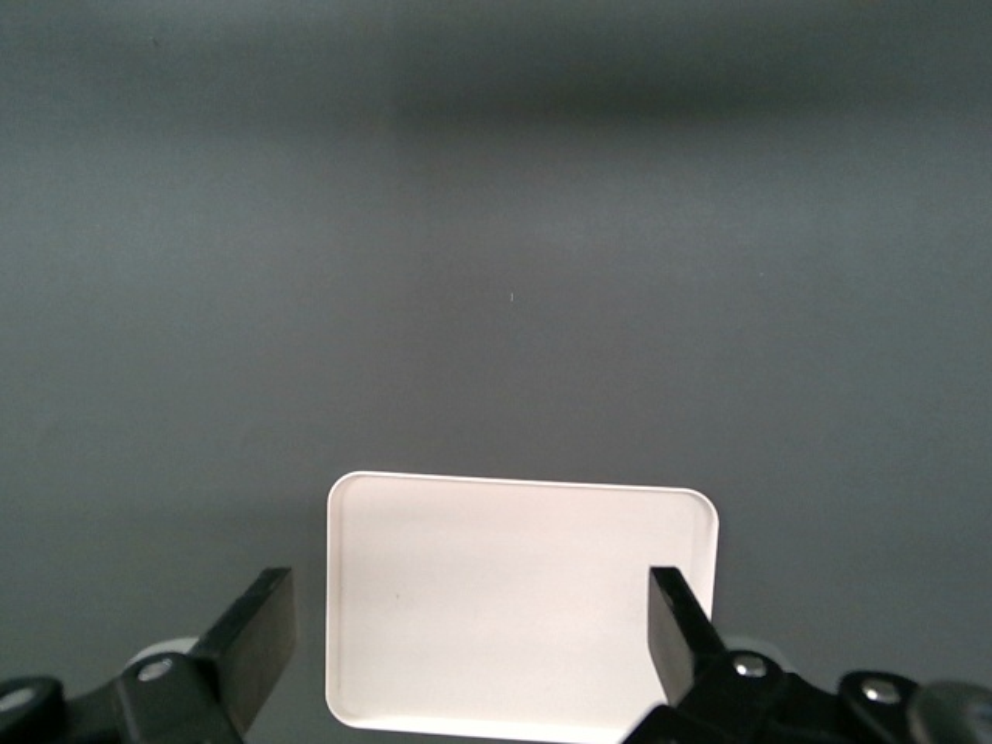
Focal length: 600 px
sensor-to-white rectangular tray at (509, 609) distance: 58.9 centimeters
